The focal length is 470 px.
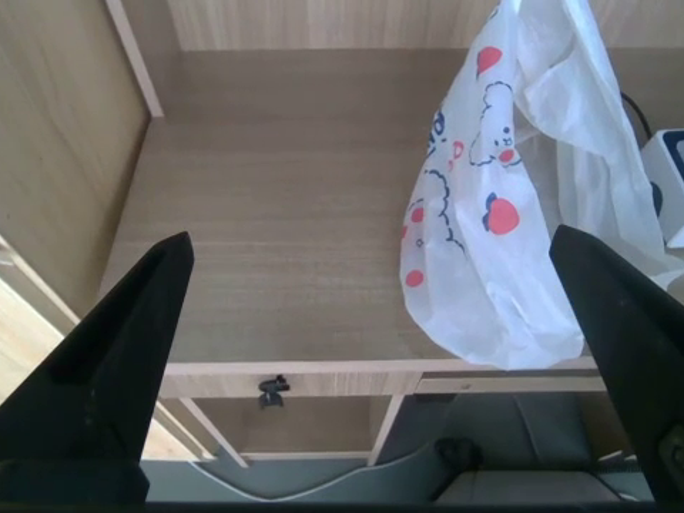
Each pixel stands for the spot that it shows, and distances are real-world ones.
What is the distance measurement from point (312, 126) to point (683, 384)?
0.56 metres

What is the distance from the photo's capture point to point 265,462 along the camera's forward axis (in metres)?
1.04

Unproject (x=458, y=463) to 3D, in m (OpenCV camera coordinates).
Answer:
(0.254, 0.458, 1.048)

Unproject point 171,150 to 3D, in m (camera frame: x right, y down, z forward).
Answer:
(-0.205, -0.127, 0.566)

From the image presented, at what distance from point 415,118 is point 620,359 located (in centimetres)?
55.0

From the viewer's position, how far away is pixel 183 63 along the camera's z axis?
66.2cm

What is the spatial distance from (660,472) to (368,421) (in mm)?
946

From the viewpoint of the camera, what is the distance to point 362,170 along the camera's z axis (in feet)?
1.83

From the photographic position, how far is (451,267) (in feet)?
1.32

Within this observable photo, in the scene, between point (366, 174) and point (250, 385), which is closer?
point (250, 385)

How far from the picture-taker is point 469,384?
1.774 feet

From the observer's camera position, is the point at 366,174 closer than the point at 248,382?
No

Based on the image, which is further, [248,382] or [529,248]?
[248,382]

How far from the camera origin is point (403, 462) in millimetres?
1046

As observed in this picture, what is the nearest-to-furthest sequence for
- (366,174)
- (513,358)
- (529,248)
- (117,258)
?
(529,248), (513,358), (117,258), (366,174)

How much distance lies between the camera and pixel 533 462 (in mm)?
1055

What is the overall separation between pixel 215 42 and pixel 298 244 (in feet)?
1.20

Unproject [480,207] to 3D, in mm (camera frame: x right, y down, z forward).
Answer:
(103, -36, 360)

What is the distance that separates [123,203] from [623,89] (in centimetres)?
67.3

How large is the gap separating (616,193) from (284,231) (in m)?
0.34

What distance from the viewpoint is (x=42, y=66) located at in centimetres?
39.6

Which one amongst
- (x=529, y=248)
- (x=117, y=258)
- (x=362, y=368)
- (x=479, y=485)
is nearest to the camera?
(x=529, y=248)

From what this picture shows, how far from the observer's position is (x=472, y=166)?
1.201 ft
